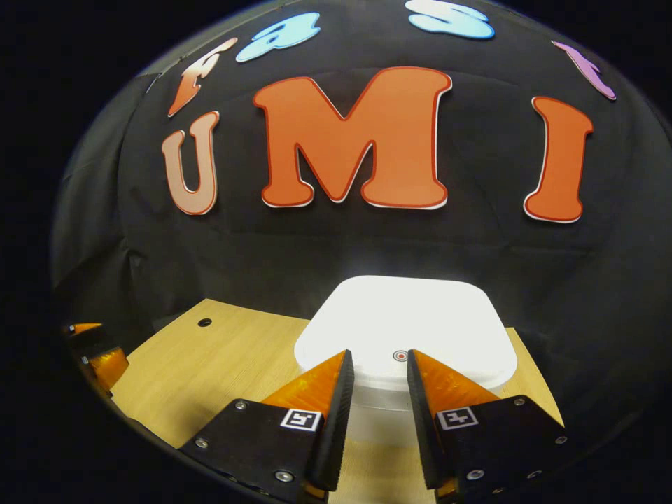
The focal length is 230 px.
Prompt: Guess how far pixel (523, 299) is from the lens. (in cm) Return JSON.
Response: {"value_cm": 38.8}

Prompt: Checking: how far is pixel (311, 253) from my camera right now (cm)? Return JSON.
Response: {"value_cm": 46.6}

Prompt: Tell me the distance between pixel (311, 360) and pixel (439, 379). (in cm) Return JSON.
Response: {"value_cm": 10.5}

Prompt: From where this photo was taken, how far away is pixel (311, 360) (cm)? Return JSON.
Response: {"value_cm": 16.2}

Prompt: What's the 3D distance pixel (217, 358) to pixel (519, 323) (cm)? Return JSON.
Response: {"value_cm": 81.8}

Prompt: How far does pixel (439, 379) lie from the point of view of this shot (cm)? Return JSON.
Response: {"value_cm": 9.0}

